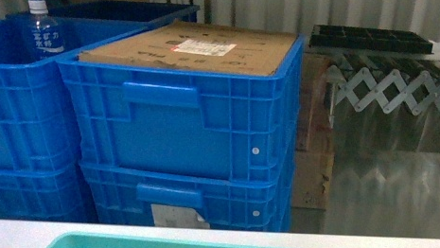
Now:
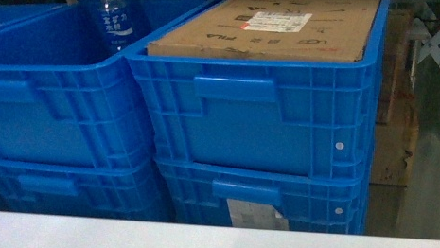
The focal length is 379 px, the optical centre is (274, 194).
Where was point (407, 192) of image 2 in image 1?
[326, 215]
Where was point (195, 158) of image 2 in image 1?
[121, 163]
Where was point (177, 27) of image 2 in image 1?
[109, 44]
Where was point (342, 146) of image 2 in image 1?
[257, 151]
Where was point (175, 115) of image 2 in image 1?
[103, 120]
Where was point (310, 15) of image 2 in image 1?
[235, 45]
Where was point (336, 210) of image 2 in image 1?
[253, 213]
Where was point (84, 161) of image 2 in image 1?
[4, 162]
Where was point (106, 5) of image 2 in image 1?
[37, 22]
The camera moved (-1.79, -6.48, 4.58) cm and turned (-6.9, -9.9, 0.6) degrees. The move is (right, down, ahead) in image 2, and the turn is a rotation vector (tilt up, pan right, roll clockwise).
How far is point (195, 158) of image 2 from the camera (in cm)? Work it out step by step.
Match in image 1: (121, 163)
Lens distortion: small
Corrected for the turn = (121, 163) rotated by (6.9, 9.9, -0.6) degrees = (191, 120)
Disparity in y = 120 − 158 = -38 px
Pixels from centre = 120 − 194 = -74 px
Depth = (focal length × move down − pixels from centre × move ahead) ÷ disparity = (379 × (-6.48) − (-74) × 4.58) ÷ (-38) = (-2455.92 − (-338.92)) ÷ (-38) = -2117 ÷ (-38) = 55.7 cm
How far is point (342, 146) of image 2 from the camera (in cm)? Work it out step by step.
Match in image 1: (257, 151)
Lens distortion: small
Corrected for the turn = (257, 151) rotated by (6.9, 9.9, -0.6) degrees = (322, 103)
Disparity in y = 103 − 146 = -43 px
Pixels from centre = 103 − 194 = -91 px
Depth = (focal length × move down − pixels from centre × move ahead) ÷ disparity = (379 × (-6.48) − (-91) × 4.58) ÷ (-43) = (-2455.92 − (-416.78)) ÷ (-43) = -2039.14 ÷ (-43) = 47.4 cm
